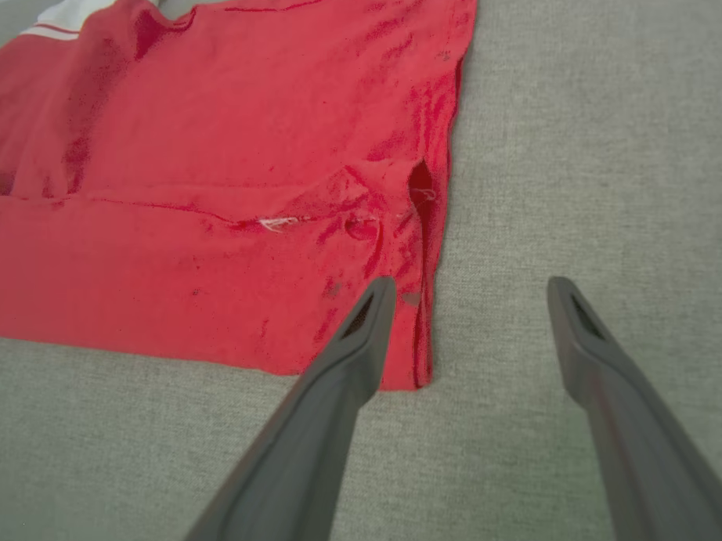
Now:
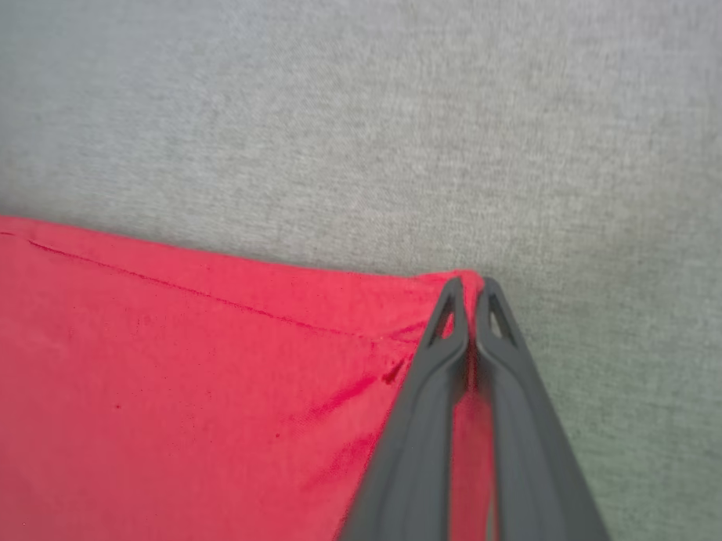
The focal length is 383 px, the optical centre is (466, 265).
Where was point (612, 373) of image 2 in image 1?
[543, 71]
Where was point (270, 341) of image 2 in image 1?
[328, 91]
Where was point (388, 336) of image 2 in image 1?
[405, 70]
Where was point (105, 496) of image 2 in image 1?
[199, 196]
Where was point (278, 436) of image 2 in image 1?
[333, 134]
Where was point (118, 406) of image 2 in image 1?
[216, 145]
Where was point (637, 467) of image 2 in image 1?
[564, 111]
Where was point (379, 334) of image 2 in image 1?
[400, 71]
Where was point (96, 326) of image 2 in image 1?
[202, 109]
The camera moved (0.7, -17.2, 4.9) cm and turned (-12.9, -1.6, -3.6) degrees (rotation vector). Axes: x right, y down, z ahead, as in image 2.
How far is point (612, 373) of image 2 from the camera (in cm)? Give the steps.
In image 1: (543, 71)
Lens distortion: small
Corrected for the turn = (543, 71) rotated by (12.9, 1.6, 3.6) degrees = (585, -49)
Parallax in y = -49 − 373 = -422 px
Pixels from centre = -49 − 265 = -314 px
Depth = (focal length × move down − pixels from centre × move ahead) / parallax = (383 × (-17.2) − (-314) × 4.9) / (-422) = (-6587.6 − (-1538.6)) / (-422) = -5049 / (-422) = 12.0 cm
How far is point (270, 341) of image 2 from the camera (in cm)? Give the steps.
In image 1: (328, 91)
Lens distortion: small
Corrected for the turn = (328, 91) rotated by (12.9, 1.6, 3.6) degrees = (336, -34)
Parallax in y = -34 − 341 = -375 px
Pixels from centre = -34 − 265 = -299 px
Depth = (focal length × move down − pixels from centre × move ahead) / parallax = (383 × (-17.2) − (-299) × 4.9) / (-375) = (-6587.6 − (-1465.1)) / (-375) = -5122.5 / (-375) = 13.7 cm
